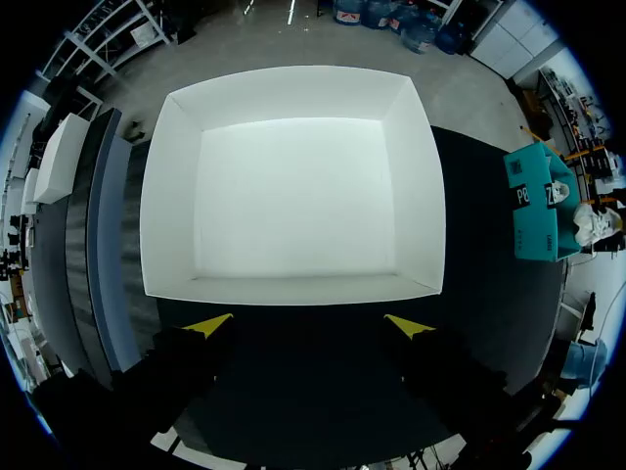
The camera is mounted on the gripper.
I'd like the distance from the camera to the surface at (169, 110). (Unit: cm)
~22.2 centimeters
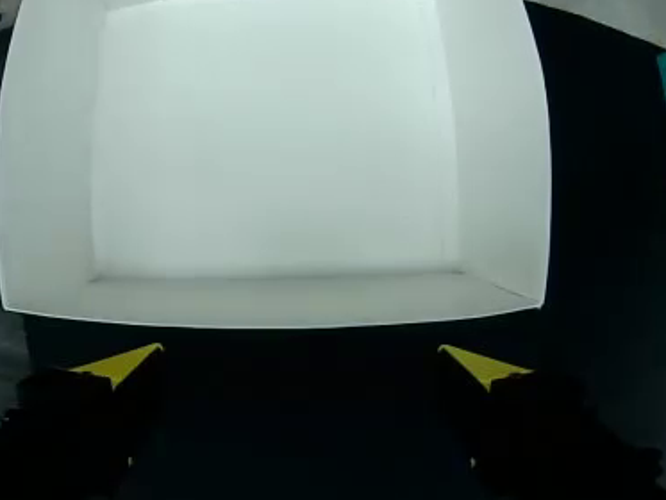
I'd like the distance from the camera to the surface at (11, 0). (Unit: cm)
~25.5 centimeters
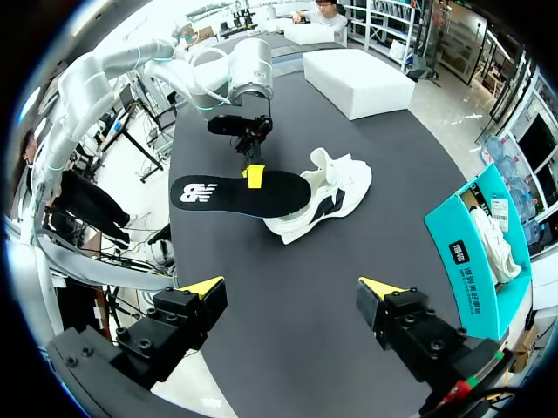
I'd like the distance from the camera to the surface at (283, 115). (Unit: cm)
~59.5 centimeters
